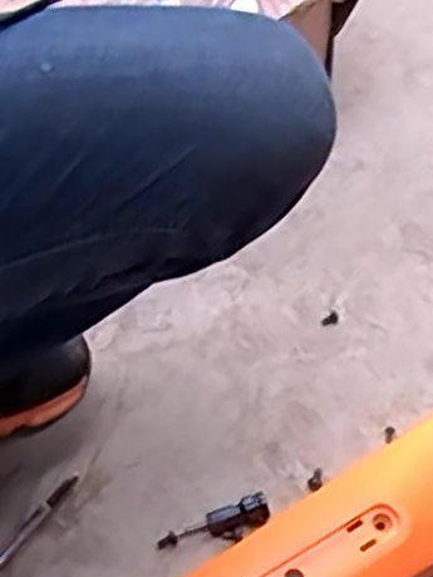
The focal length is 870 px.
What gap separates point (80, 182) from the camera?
44.5cm

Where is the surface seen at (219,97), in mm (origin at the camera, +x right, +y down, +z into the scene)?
(1, -95, 444)

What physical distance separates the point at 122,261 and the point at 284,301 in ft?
1.244

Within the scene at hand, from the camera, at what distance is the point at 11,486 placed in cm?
72.3

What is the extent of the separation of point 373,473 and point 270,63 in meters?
0.391

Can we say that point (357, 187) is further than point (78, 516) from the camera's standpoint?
Yes

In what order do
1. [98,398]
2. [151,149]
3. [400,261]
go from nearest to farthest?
[151,149]
[98,398]
[400,261]

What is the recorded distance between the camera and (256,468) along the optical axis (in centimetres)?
73.7

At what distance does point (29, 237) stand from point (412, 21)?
813 millimetres

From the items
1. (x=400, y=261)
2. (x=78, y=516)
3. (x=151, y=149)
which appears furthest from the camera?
(x=400, y=261)

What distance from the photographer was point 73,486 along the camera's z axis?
71.8cm

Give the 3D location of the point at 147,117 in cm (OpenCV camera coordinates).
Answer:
(-3.4, -8.5, 43.8)

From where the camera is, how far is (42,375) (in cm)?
72.1

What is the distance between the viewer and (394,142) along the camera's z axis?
3.228 feet

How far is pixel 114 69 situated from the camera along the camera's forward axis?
0.444m

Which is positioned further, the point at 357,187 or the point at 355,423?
the point at 357,187

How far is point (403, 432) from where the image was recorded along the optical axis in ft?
2.475

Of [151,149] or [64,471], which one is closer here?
[151,149]

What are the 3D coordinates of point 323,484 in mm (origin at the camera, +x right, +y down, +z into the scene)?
(88, 162, 718)

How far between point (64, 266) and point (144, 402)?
319mm

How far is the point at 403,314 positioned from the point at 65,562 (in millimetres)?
390

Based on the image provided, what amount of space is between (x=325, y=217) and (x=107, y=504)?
0.386 m

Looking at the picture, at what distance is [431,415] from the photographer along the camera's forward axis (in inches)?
30.23
